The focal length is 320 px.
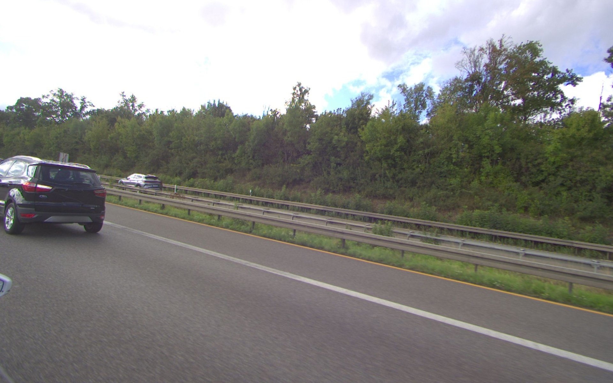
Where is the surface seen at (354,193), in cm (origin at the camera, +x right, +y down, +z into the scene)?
(398, -53, 2712)

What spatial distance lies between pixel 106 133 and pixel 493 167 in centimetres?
5654

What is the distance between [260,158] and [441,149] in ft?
61.6

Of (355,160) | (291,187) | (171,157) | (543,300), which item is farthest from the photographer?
(171,157)

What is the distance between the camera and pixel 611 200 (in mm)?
20120

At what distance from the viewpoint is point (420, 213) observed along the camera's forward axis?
22.4 m

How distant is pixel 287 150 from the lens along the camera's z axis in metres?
34.9

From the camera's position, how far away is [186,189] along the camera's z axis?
3471 centimetres

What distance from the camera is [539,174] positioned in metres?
22.0

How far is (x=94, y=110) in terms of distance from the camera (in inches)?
3035

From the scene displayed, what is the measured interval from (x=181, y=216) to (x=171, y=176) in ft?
92.9

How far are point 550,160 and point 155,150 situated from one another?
151 feet

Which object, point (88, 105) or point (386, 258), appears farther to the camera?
point (88, 105)

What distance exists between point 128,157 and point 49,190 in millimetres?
47407

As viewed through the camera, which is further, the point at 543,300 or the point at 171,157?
the point at 171,157

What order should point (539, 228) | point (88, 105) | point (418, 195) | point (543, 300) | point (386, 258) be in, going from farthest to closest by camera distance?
point (88, 105) > point (418, 195) > point (539, 228) > point (386, 258) > point (543, 300)

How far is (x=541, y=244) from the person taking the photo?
18.5m

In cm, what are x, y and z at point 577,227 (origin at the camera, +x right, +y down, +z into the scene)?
(1631, 156, 1906)

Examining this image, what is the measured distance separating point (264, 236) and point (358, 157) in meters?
18.2

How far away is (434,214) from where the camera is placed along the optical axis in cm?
2174

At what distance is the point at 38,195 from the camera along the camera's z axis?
592 cm

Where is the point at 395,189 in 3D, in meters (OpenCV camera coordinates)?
(7.10, -0.84, 25.54)

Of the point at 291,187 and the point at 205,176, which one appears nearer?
the point at 291,187
